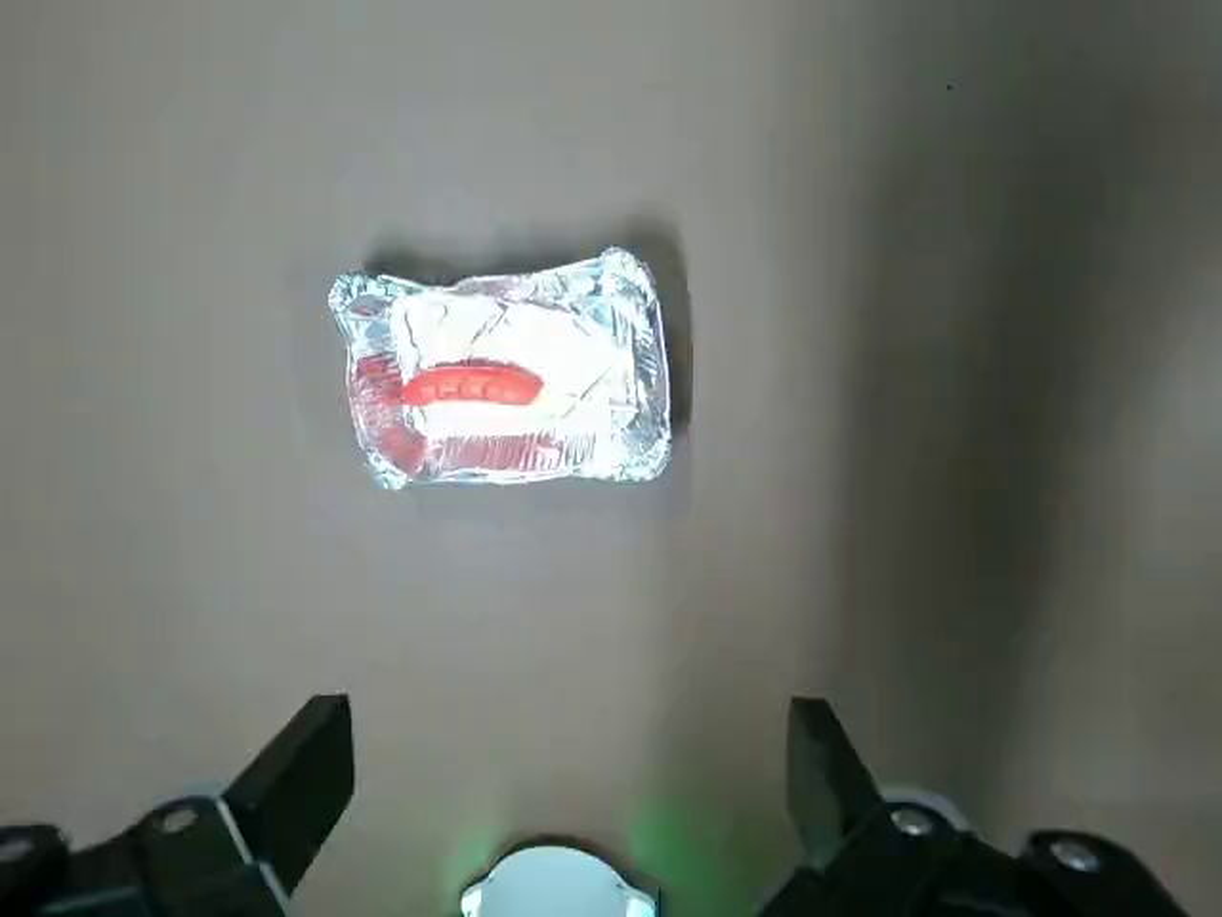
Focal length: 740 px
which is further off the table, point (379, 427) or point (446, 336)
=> point (379, 427)
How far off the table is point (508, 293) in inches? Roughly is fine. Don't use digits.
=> one inch
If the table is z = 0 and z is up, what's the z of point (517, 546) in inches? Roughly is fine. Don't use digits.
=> zero inches
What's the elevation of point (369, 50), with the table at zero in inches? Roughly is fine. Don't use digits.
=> zero inches
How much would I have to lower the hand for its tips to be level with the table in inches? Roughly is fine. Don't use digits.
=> sixteen inches
